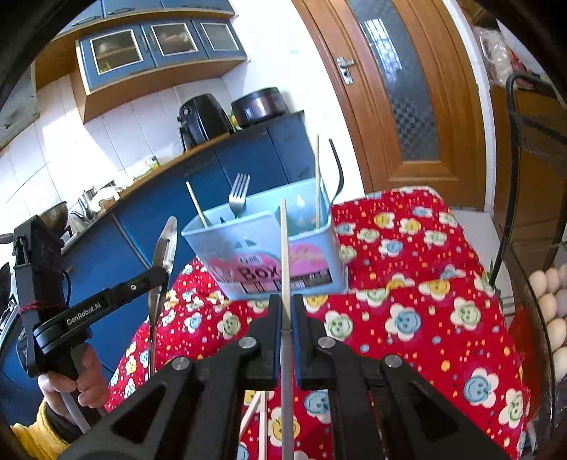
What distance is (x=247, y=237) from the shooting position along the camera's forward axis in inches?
9.31

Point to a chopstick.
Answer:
(284, 247)

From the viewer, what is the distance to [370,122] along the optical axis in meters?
1.073

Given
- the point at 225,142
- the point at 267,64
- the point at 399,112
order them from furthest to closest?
the point at 267,64
the point at 399,112
the point at 225,142

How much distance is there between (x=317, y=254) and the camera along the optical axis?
0.783 ft

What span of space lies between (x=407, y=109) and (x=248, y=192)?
1009 mm

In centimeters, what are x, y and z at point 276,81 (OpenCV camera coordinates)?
(-5.2, -110.5, 115.8)

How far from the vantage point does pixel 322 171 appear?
4.861 feet

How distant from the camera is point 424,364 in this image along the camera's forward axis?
0.146 m

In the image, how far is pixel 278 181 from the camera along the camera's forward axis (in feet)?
3.685

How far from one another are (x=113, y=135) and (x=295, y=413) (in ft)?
4.429

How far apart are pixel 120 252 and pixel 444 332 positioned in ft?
2.532

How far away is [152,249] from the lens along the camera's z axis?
0.626 metres

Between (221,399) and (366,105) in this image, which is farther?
(366,105)

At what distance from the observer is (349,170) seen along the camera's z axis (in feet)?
4.499

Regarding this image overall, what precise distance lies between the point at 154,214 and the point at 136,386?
54.3 centimetres

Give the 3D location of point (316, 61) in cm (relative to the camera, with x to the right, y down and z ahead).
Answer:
(19.6, -111.5, 95.1)

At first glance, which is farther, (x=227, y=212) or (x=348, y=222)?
(x=348, y=222)
